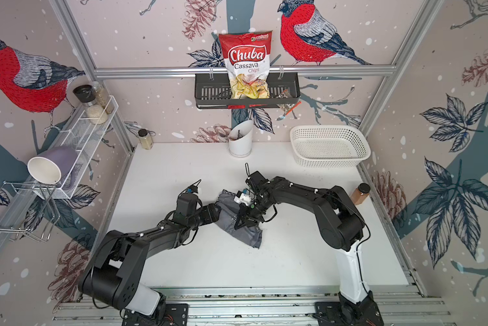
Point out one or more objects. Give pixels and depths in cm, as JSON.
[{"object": "wire cup holder rack", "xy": [23, 209], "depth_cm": 60.1}, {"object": "red handled brush", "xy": [282, 117], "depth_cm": 117.9}, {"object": "clear glass jar", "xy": [102, 98], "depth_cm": 86.7}, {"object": "small yellow spice jar", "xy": [145, 138], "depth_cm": 118.1}, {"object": "black lid spice jar", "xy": [86, 94], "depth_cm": 79.1}, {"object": "red Chuba chips bag", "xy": [246, 55], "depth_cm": 81.9}]
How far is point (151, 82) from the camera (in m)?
1.025
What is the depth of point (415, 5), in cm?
78.6
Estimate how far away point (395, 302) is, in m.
0.781
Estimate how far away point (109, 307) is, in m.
0.451
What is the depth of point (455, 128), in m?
0.713
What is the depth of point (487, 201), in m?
0.633
